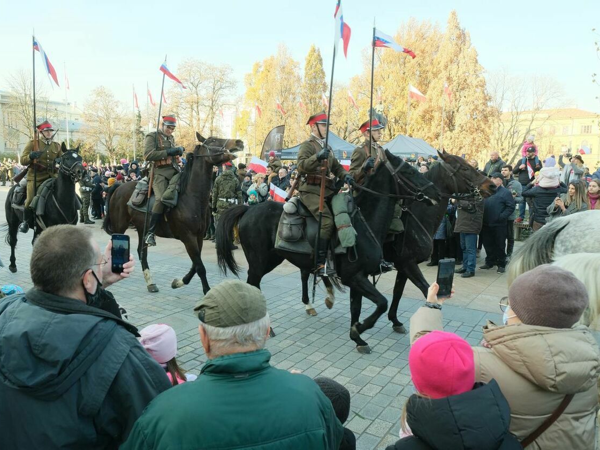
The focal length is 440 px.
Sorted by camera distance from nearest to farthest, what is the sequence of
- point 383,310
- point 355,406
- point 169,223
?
point 355,406, point 383,310, point 169,223

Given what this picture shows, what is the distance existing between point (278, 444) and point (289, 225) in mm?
4451

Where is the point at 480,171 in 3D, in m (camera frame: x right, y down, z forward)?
(2.90, -0.86, 7.19)

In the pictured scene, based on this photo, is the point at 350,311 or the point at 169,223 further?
the point at 169,223

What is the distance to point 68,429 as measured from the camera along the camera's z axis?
65.3 inches

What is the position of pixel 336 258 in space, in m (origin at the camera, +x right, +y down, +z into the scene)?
(0.48, 0.44, 5.74)

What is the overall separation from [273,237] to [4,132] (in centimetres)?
6419

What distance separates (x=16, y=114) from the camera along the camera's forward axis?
1840 inches

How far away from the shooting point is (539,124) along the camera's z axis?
52.4 meters

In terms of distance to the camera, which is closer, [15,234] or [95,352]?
[95,352]

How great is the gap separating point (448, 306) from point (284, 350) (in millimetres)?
3216

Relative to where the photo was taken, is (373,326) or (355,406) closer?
(355,406)

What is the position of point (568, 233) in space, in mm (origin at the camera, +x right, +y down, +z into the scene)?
(2457, 74, 4126)

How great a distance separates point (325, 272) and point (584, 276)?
3045 mm

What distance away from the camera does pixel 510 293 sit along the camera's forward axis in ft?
7.11

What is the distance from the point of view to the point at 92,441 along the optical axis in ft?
5.63

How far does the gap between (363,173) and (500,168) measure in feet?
24.2

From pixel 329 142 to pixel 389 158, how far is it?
44.2 feet

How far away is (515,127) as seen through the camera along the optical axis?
43236mm

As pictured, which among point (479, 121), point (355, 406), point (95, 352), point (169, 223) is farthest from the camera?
point (479, 121)

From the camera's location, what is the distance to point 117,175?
666 inches

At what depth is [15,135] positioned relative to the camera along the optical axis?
174 ft

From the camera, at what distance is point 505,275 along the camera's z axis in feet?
31.2
